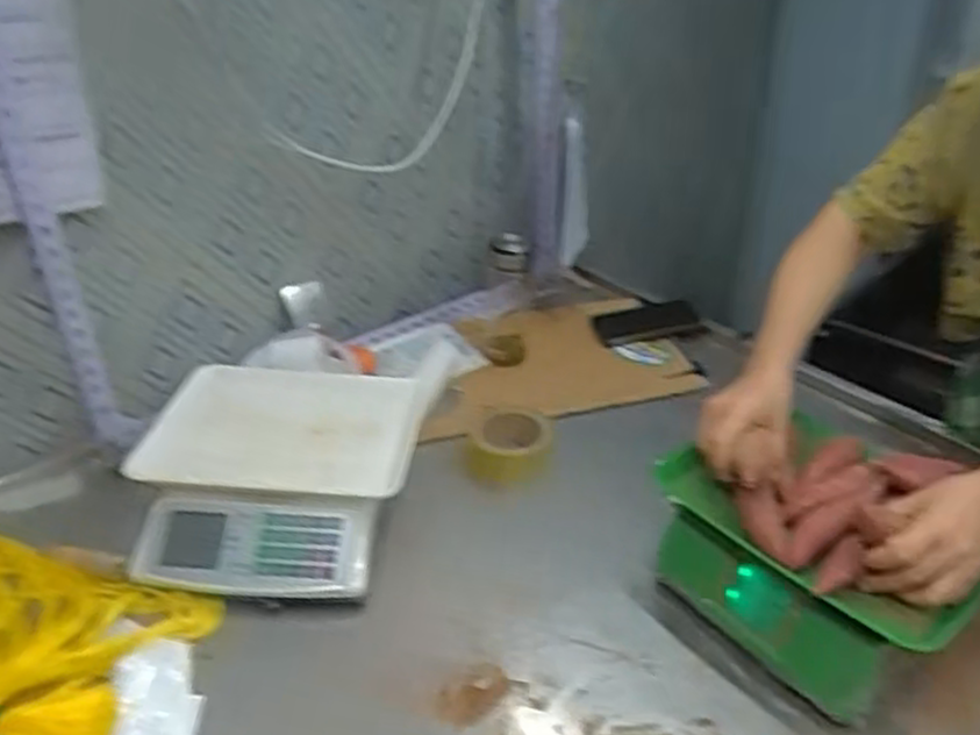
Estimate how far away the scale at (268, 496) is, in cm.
88.8
